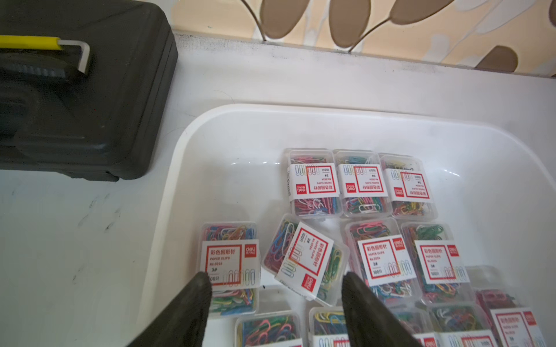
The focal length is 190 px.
Identify the one closer to the camera: point (207, 326) or point (260, 188).
(a) point (207, 326) (b) point (260, 188)
a
Estimate depth: point (204, 258).
(a) 16 cm (b) 7 cm
a
Estimate how far from the lens point (294, 187) is.
(a) 34 cm (b) 20 cm
b
